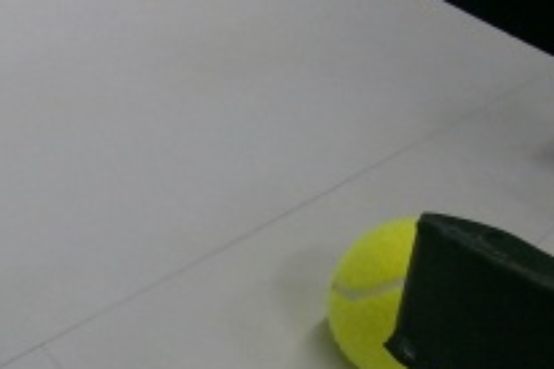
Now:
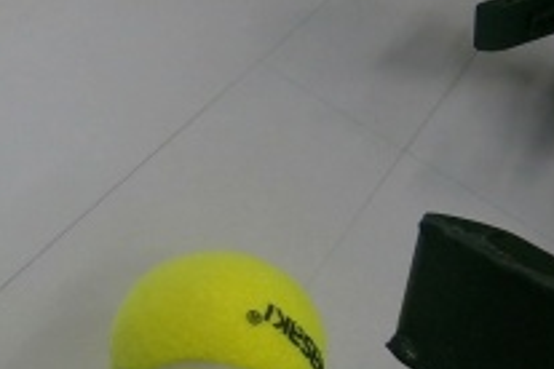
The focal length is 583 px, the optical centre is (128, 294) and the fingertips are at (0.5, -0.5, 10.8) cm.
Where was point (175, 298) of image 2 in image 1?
[386, 245]
